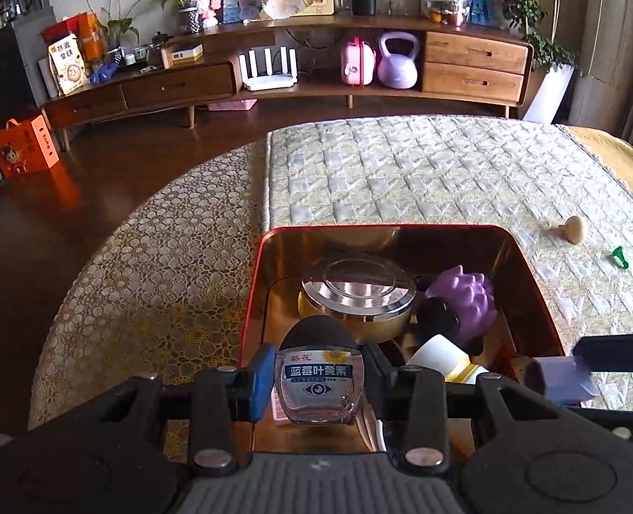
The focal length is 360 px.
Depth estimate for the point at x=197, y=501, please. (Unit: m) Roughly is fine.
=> 0.05
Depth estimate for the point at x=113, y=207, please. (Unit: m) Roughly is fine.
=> 1.26
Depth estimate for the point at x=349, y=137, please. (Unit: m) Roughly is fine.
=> 0.44
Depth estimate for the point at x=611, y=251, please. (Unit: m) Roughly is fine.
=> 0.30
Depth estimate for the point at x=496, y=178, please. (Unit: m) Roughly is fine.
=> 0.40
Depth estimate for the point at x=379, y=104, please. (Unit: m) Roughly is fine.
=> 1.65
